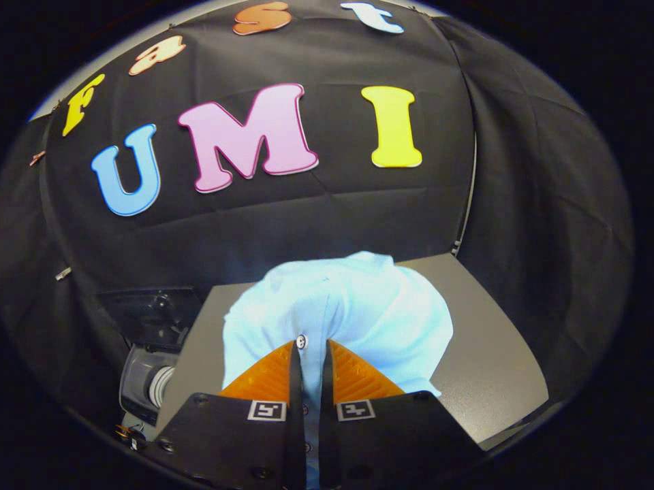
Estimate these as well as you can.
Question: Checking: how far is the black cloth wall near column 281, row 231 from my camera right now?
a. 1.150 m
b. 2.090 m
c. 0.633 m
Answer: c

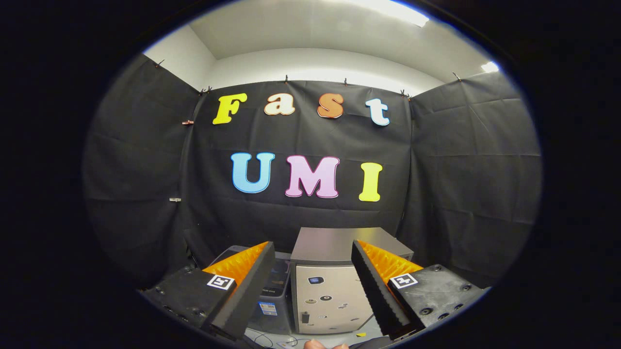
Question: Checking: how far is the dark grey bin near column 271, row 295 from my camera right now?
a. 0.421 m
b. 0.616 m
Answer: a

